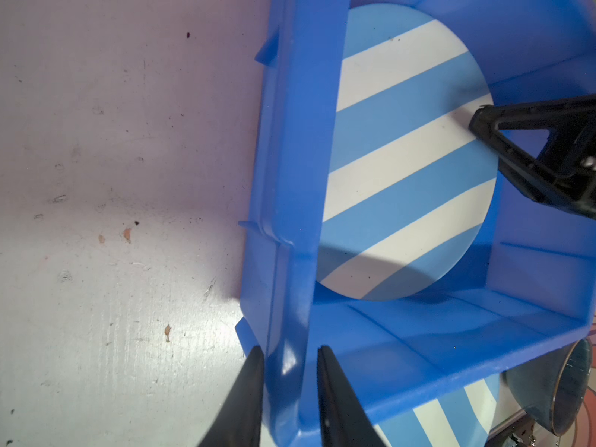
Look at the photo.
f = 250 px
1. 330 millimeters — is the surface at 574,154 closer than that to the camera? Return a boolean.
True
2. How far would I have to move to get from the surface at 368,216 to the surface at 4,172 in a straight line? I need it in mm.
208 millimeters.
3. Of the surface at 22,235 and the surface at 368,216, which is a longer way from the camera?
The surface at 368,216.
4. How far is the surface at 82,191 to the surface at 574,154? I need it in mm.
288 millimeters.
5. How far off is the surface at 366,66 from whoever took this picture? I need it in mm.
173 millimeters.
